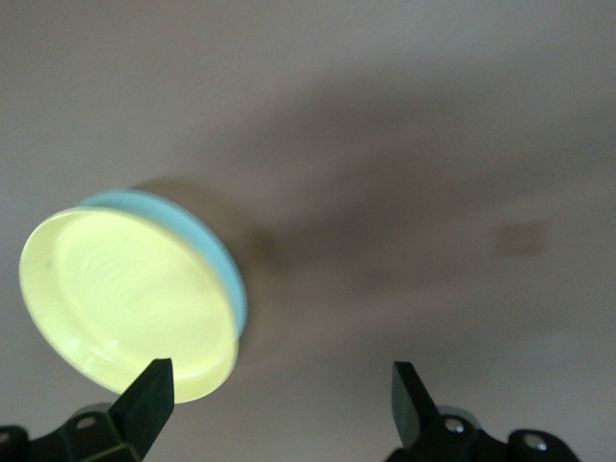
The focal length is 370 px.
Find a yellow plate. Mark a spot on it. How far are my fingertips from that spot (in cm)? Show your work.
Where the fingertips would meet: pixel (285, 368), depth ≈ 16.4 cm
Yellow plate: pixel (120, 295), depth ≈ 31.7 cm
Ahead = object depth - fingertip depth = 31.7 - 16.4 = 15.3 cm
Right of the fingertips ≈ -15.2 cm
Down from the fingertips ≈ -0.5 cm
Total distance = sqrt(ahead^2 + right^2 + down^2) = sqrt(15.3^2 + (-15.2)^2 + (-0.5)^2) = 21.6 cm
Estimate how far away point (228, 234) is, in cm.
29.5
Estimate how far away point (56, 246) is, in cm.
30.5
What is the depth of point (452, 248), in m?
0.26
